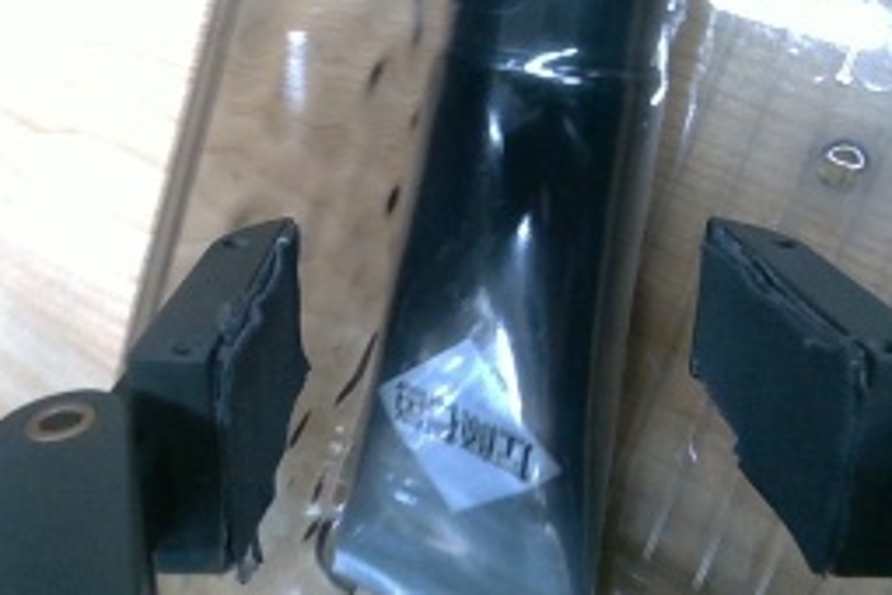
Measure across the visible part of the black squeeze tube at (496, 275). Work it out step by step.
Physical span ≈ 4.1 cm
Edge pixels: (404, 262), (629, 294)
Apparent span = √((629 - 404)² + (294 - 262)²) = 227 px
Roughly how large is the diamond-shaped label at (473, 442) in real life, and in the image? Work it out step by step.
Physical span ≈ 2.9 cm
Edge pixels: (428, 363), (504, 496)
Apparent span = √((504 - 428)² + (496 - 363)²) = 153 px
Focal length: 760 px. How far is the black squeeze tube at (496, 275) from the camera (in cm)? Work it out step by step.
Distance = focal length × physical span / apparent span = 760 × 4.1 / 227 = 13.7 cm
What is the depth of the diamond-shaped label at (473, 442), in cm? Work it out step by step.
Distance = focal length × physical span / apparent span = 760 × 2.9 / 153 = 14.4 cm
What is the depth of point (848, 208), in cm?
13.4
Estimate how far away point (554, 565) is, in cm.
14.4
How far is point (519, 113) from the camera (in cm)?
12.6
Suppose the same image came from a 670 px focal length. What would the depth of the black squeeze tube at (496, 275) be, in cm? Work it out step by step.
Distance = focal length × physical span / apparent span = 670 × 4.1 / 227 = 12.1 cm
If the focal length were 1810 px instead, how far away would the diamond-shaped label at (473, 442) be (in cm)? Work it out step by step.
Distance = focal length × physical span / apparent span = 1810 × 2.9 / 153 = 34.3 cm
